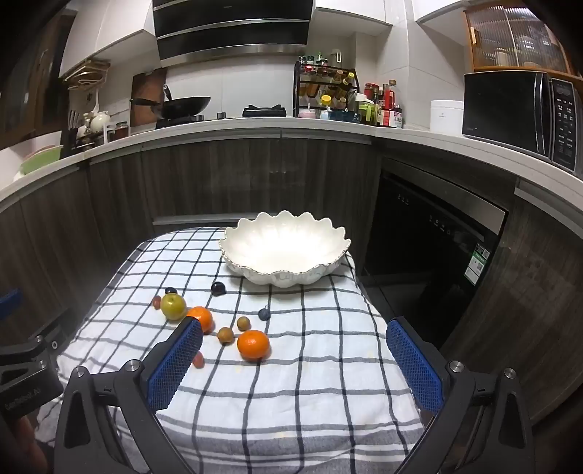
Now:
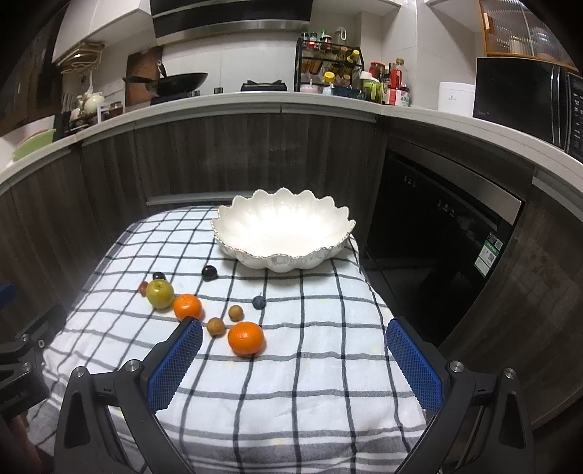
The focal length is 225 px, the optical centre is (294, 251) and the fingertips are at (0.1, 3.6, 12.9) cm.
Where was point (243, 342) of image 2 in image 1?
[250, 347]
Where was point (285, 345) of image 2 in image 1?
[288, 350]
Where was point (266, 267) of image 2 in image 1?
[270, 282]
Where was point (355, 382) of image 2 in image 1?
[351, 382]
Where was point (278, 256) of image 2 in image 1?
[281, 272]
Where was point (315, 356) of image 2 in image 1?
[315, 360]
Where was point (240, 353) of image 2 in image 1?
[248, 357]
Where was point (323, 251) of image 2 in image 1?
[321, 267]
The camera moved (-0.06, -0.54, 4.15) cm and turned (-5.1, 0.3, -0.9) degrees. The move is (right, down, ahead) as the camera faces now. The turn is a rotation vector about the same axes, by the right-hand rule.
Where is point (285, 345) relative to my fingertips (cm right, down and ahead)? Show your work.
Same point in image 1: (288, 350)
Lens distortion: too large to triangulate
Depth by eye ≈ 28.1 cm
Right of the camera ≈ -1.3 cm
Down from the camera ≈ 12.5 cm
From the fingertips = (right, down, depth) − fingertips = (-1.3, 12.5, 28.1) − (0.1, 3.6, 12.9) = (-1.4, 8.9, 15.2) cm
Between the fingers? no
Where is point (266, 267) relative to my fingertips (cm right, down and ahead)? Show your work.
Same point in image 1: (270, 282)
Lens distortion: small
With the camera's turn undone = (270, 282) rotated by (5.1, -0.3, 0.9) degrees = (269, 261)
Disparity in y = 261 − 267 = -6 px, too small to triangulate
Depth by eye ≈ 36.9 cm
Right of the camera = (x − centre x) × depth ÷ focal length = (266 − 294) × 36.9 ÷ 225 = -4.6 cm
Down from the camera = (y − centre y) × depth ÷ focal length = (267 − 251) × 36.9 ÷ 225 = 2.6 cm
From the fingertips = (right, down, depth) − fingertips = (-4.6, 2.6, 36.9) − (0.1, 3.6, 12.9) = (-4.7, -1.0, 24.0) cm
Between the fingers? no
